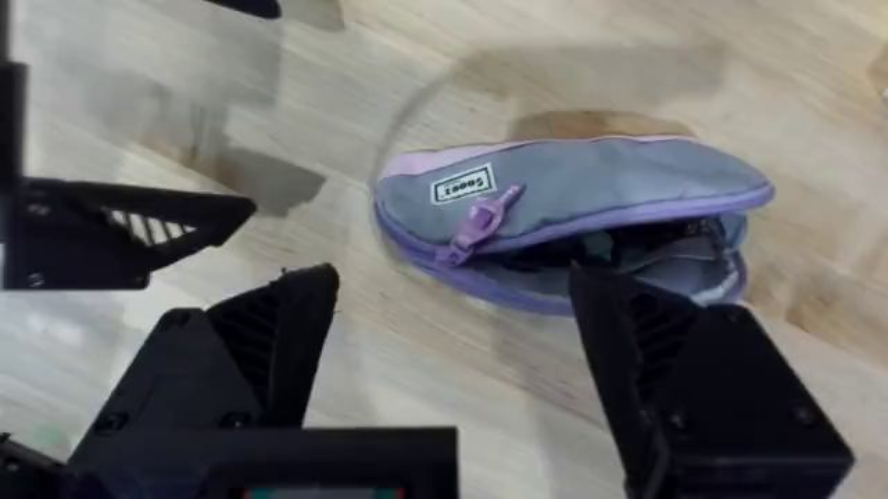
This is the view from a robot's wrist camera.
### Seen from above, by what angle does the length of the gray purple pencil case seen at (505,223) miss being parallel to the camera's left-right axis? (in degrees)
5 degrees

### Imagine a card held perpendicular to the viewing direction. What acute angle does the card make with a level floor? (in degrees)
15 degrees

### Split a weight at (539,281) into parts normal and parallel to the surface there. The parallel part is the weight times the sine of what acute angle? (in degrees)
66 degrees

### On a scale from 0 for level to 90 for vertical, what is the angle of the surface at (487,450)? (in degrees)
0 degrees

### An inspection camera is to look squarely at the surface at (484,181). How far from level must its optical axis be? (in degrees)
43 degrees

